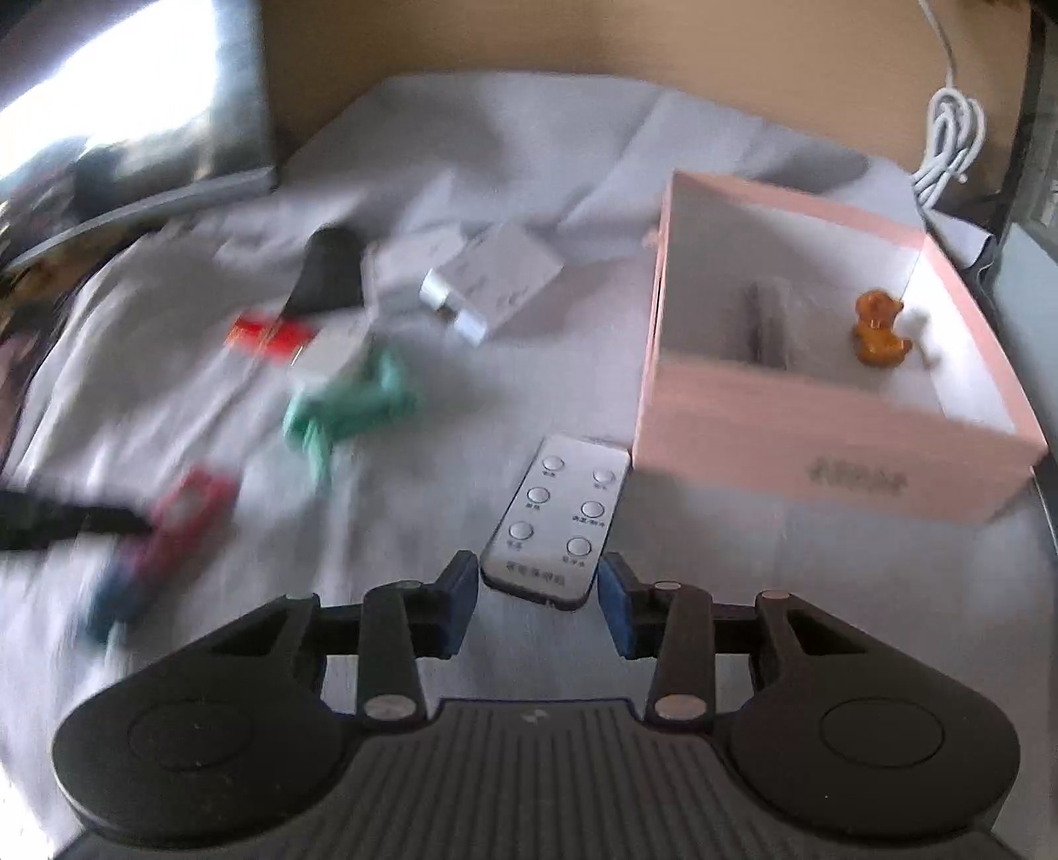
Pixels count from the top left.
Query: Which is further off, the amber figurine seen at (876, 327) or the open pink box seen at (833, 411)? Answer in a sentence.
Result: Of the two, the amber figurine seen at (876, 327) and the open pink box seen at (833, 411), the farther is the amber figurine.
Query: How far should the jaws open to grab the white remote seen at (559, 520)? Measure in centimeters. Answer in a sentence.
Result: The width across the white remote seen at (559, 520) works out to 4.0 cm.
Query: Tell me the distance from the camera to the white remote seen at (559, 520). Measure in centimeters. Answer in a sentence.
Result: Relative to the camera, the white remote seen at (559, 520) sits at a depth of 18.8 cm.
